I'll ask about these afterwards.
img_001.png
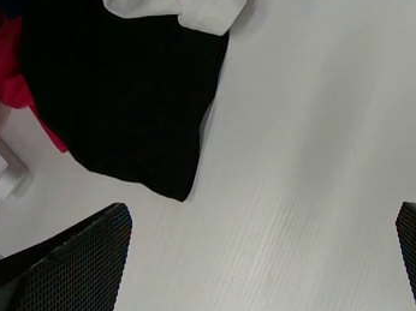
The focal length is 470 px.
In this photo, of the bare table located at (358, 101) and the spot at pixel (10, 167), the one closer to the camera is the bare table located at (358, 101).
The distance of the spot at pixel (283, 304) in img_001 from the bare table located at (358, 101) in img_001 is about 16 centimetres.
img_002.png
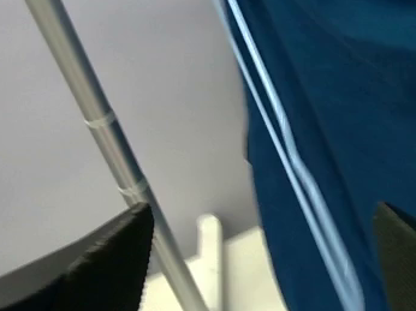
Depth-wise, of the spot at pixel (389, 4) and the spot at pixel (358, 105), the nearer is the spot at pixel (389, 4).
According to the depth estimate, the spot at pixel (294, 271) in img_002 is 44 centimetres from the camera.
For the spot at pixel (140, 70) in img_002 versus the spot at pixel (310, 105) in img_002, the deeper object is the spot at pixel (140, 70) in img_002.
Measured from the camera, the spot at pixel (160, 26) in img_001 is 40 centimetres away.
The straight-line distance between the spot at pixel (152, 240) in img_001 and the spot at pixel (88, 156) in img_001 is 10 centimetres.
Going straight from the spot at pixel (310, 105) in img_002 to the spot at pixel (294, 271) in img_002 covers 17 centimetres.
